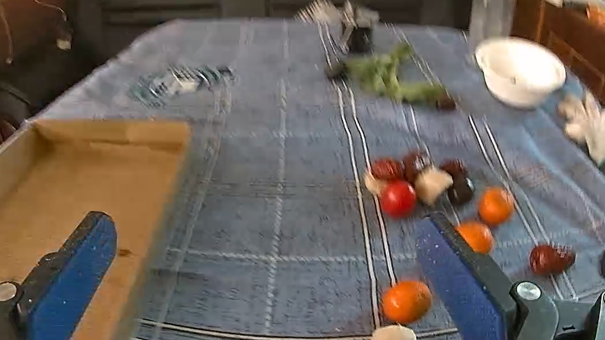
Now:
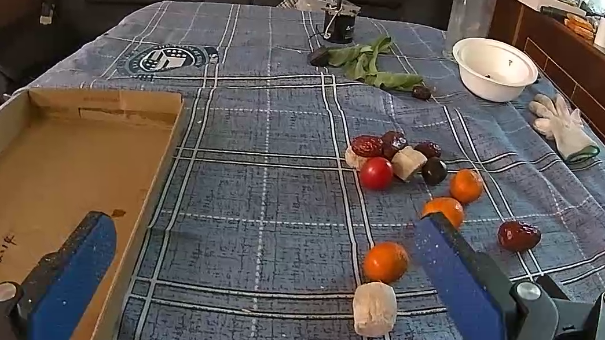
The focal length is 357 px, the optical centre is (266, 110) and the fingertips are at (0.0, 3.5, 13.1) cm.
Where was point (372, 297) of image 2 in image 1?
out of view
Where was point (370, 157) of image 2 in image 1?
[391, 181]
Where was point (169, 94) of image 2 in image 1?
[176, 122]
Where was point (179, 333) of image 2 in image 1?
out of view
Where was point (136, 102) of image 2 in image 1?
[142, 132]
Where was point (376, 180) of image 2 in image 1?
[398, 205]
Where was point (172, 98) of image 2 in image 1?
[178, 126]
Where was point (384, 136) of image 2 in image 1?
[406, 156]
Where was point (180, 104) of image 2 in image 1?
[187, 131]
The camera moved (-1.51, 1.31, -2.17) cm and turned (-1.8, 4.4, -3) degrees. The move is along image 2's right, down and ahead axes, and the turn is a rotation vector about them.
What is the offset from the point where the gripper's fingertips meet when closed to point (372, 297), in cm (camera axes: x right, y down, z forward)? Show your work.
Match in image 1: out of view, so can't triangulate
Depth ≈ 18.8 cm
Right of the camera ≈ 6.4 cm
Down from the camera ≈ 11.4 cm
From the fingertips = (right, down, depth) − fingertips = (6.4, 11.4, 18.8) − (0.0, 3.5, 13.1) = (6.4, 7.9, 5.7) cm
Between the fingers? no
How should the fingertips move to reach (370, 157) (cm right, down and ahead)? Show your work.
Match in image 1: (391, 181)
Lens distortion: too large to triangulate
Depth ≈ 31.4 cm
Right of the camera ≈ 9.4 cm
Down from the camera ≈ 4.3 cm
From the fingertips = (right, down, depth) − fingertips = (9.4, 4.3, 31.4) − (0.0, 3.5, 13.1) = (9.4, 0.8, 18.3) cm
Between the fingers? no
